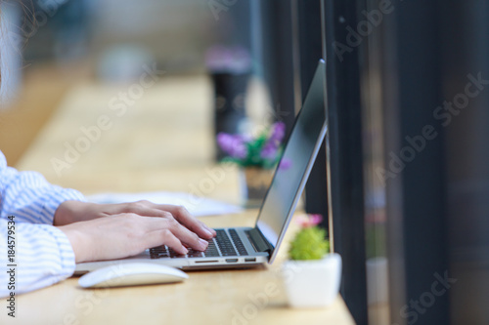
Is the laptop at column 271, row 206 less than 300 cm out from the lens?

yes

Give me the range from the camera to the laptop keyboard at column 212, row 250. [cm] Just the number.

118.0

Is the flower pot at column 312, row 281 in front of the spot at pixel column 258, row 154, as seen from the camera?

yes

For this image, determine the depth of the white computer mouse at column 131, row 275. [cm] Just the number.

106.5

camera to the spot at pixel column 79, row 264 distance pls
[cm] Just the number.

113.1

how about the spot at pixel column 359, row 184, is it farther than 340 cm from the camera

no

